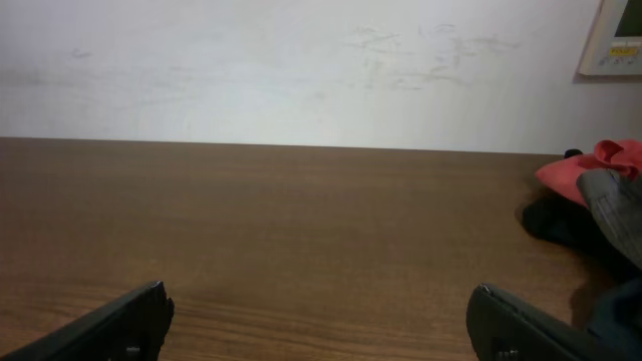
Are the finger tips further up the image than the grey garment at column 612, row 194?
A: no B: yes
A: no
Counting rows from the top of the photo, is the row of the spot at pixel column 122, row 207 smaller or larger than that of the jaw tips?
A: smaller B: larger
A: smaller
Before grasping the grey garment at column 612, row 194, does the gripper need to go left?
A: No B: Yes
A: No
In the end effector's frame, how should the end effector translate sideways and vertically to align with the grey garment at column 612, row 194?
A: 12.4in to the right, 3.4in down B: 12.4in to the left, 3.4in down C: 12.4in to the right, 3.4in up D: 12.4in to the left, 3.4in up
A: 12.4in to the right, 3.4in down
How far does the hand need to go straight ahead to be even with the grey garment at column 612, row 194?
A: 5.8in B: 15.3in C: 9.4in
C: 9.4in
